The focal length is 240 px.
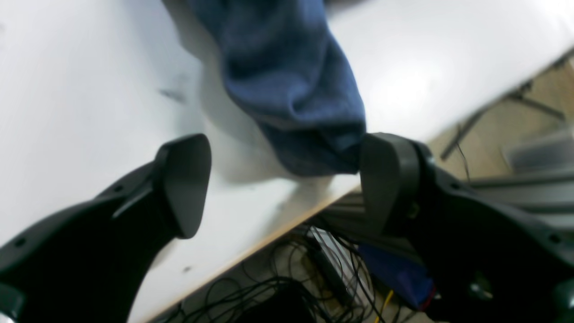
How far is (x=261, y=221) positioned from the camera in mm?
136

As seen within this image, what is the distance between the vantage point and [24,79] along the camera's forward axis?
0.397 ft

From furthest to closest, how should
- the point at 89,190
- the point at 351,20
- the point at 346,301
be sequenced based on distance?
1. the point at 346,301
2. the point at 351,20
3. the point at 89,190

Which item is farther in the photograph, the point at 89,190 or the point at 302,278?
the point at 302,278

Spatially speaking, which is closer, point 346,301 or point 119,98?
point 119,98

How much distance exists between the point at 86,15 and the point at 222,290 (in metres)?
0.83

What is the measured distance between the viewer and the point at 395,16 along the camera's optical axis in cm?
17.0

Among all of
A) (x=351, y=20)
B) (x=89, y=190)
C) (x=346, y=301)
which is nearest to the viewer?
(x=89, y=190)

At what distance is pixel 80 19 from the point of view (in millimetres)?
128

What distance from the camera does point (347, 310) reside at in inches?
30.97

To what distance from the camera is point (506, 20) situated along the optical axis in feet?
0.61

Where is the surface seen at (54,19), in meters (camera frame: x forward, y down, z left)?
(0.126, -0.077, 0.126)

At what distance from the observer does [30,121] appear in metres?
0.12

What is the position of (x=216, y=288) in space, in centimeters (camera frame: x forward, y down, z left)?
(78.8, 40.4, 24.4)

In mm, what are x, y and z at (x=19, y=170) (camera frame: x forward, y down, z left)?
(115, 3, 131)

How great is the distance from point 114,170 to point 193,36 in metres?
0.08

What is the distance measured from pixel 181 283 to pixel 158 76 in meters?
0.11

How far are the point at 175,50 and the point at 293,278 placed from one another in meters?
0.82

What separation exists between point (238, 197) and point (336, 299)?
0.81 metres

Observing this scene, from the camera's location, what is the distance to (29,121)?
0.12m

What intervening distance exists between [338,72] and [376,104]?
0.07 m

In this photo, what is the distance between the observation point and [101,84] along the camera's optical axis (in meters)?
0.13

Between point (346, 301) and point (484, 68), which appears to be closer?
point (484, 68)
